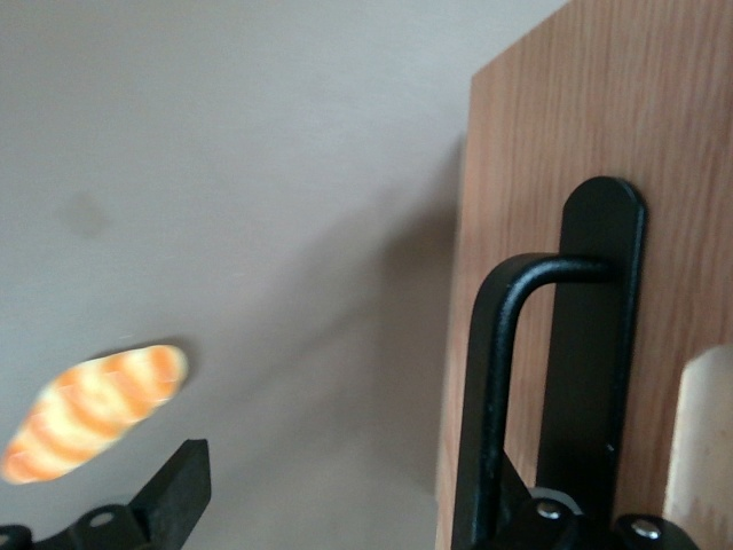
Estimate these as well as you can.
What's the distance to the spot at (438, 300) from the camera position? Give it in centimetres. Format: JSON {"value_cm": 37.6}
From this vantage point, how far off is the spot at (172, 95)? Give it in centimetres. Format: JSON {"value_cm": 31.3}
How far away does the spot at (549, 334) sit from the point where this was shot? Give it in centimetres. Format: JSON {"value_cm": 14.7}
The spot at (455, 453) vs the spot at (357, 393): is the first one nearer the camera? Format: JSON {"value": true}
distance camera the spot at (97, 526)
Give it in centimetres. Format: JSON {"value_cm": 9.8}
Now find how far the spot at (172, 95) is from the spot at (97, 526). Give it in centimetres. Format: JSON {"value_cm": 29.6}
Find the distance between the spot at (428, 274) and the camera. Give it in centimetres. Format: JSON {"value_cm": 37.1}
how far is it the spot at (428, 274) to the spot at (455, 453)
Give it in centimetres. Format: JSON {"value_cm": 18.9}
